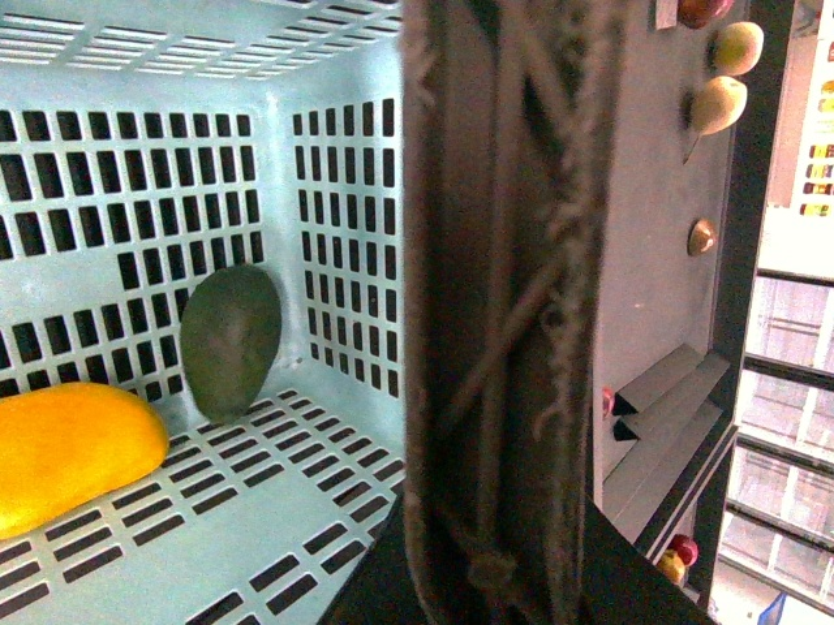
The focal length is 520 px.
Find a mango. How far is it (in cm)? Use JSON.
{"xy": [65, 449], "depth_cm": 24.8}
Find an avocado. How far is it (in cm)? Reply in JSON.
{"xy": [231, 341], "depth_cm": 30.7}
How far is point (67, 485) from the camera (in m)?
0.247
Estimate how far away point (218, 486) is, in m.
0.282
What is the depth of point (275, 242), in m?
0.340
